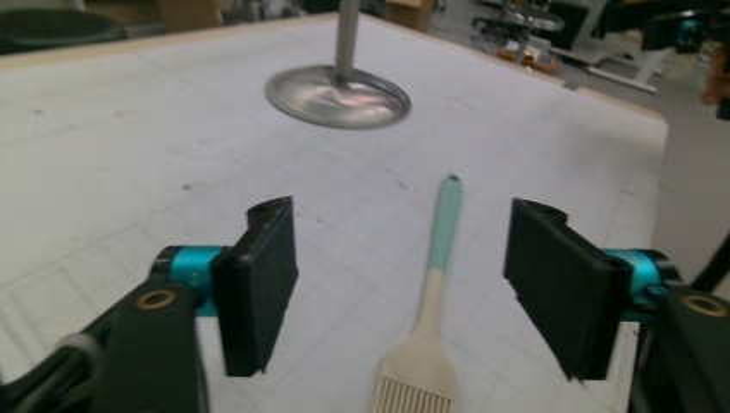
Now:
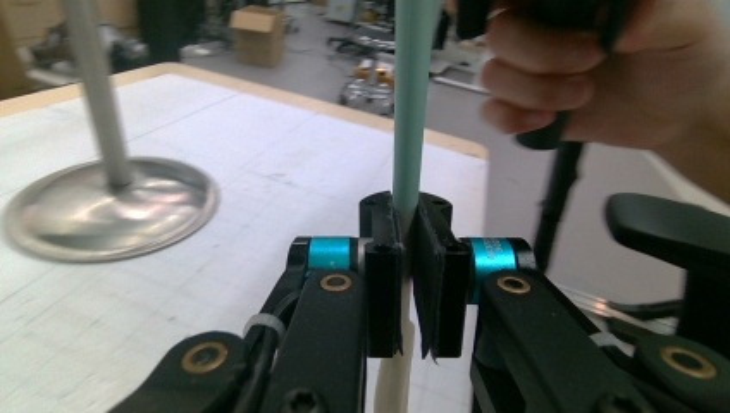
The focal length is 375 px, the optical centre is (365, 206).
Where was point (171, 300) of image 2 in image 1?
[385, 159]
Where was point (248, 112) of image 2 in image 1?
[426, 51]
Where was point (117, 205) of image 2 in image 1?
[337, 94]
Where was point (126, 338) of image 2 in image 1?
[357, 173]
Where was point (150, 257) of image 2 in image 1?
[365, 131]
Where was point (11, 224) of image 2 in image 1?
[271, 92]
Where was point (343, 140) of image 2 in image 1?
[514, 83]
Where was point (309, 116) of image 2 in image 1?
[480, 61]
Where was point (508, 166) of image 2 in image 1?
[662, 172]
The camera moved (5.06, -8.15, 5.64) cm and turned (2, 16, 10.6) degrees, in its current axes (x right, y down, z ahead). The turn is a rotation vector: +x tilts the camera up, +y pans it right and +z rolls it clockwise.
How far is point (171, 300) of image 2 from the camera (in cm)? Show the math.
Same point in image 1: (385, 159)
Lens distortion: small
With the camera's turn undone = (385, 159) rotated by (-2, -16, -10.6) degrees = (271, 178)
Shift in y = 178 − 300 = -122 px
Pixels from centre = 178 − 206 = -28 px
Depth = (focal length × move down − pixels from centre × move ahead) ÷ shift = (375 × (-8.15) − (-28) × 5.64) ÷ (-122) = (-3056.25 − (-157.92)) ÷ (-122) = -2898.33 ÷ (-122) = 23.8 cm
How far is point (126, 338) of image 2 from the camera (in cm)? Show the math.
Same point in image 1: (357, 173)
Lens distortion: small
With the camera's turn undone = (357, 173) rotated by (-2, -16, -10.6) degrees = (244, 197)
Shift in y = 197 − 338 = -141 px
Pixels from centre = 197 − 206 = -9 px
Depth = (focal length × move down − pixels from centre × move ahead) ÷ shift = (375 × (-8.15) − (-9) × 5.64) ÷ (-141) = (-3056.25 − (-50.76)) ÷ (-141) = -3005.49 ÷ (-141) = 21.3 cm
